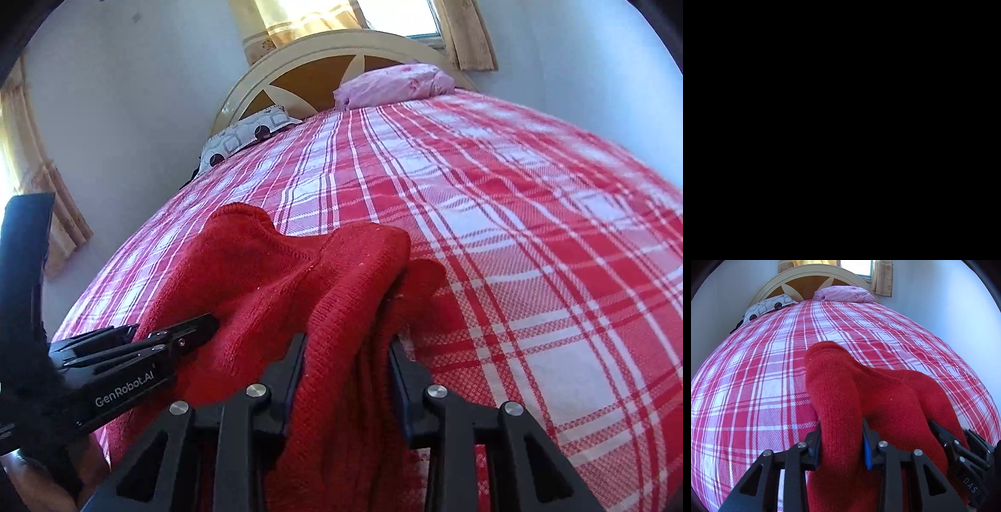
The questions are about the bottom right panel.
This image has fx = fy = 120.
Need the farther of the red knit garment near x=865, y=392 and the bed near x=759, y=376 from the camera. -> The bed
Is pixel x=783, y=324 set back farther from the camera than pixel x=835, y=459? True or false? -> True
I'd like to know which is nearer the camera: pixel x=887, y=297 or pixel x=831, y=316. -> Pixel x=831, y=316
